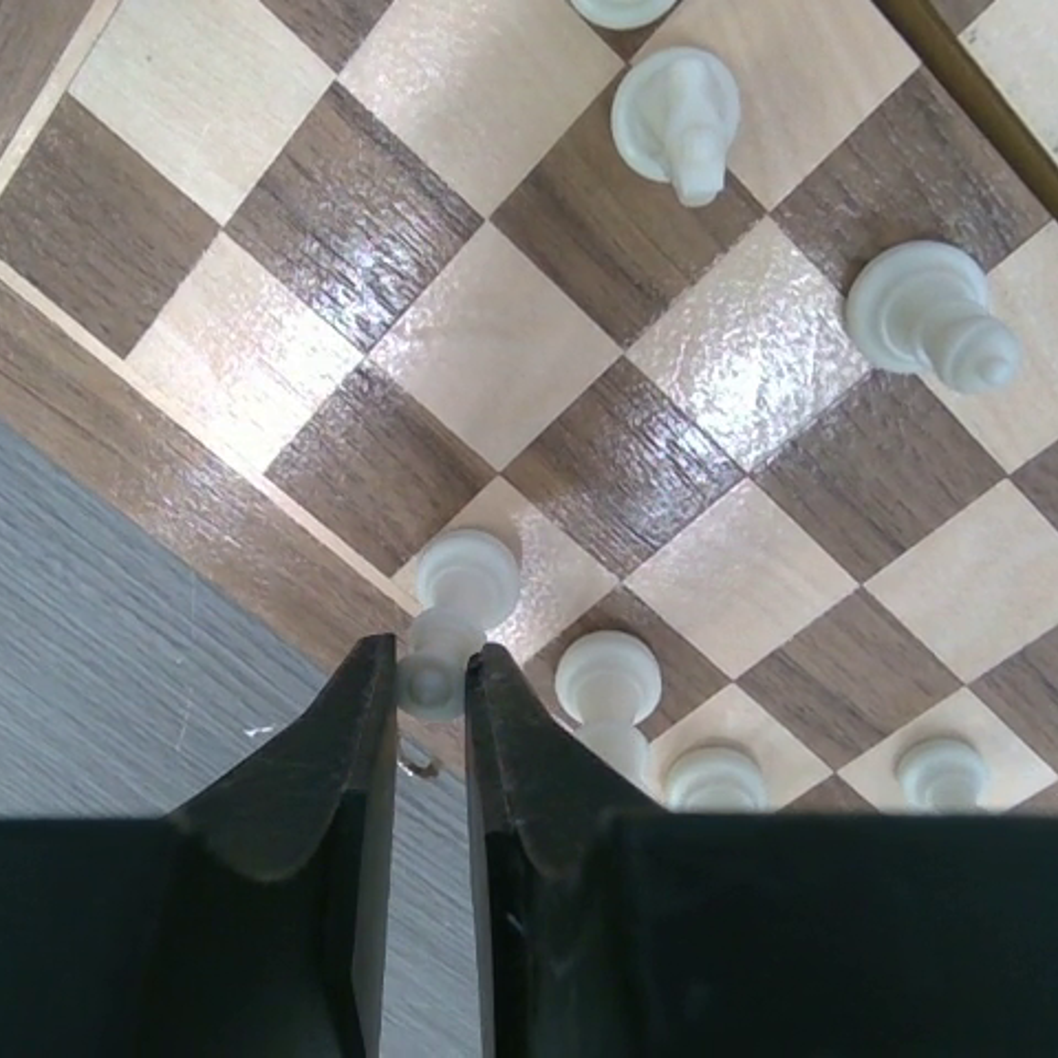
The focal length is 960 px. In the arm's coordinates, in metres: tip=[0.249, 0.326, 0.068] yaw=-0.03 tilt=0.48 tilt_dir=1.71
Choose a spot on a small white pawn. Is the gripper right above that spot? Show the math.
Small white pawn: pixel (459, 591)
Going straight down, the gripper lands at: (438, 601)
Gap right in the image ≈ 0.003 m
Gap up in the image ≈ 0.002 m
Image right, in the arm's axes = (cos(yaw), sin(yaw)) = (cos(-0.03), sin(-0.03)) = (1.000, -0.030)
Image up, in the arm's axes = (-sin(yaw), cos(yaw)) = (0.030, 1.000)
Move = gap right × image right + gap up × image up = 0.003 × (1.000, -0.030) + 0.002 × (0.030, 1.000) = (0.003, 0.002) m
Target = tip + move = (0.249, 0.326) + (0.003, 0.002) = (0.252, 0.328) m
Length of the move = √(0.003² + 0.002²) = 0.004 m
Lined up (within 0.02 m)? 0.004 < 0.02, so yes
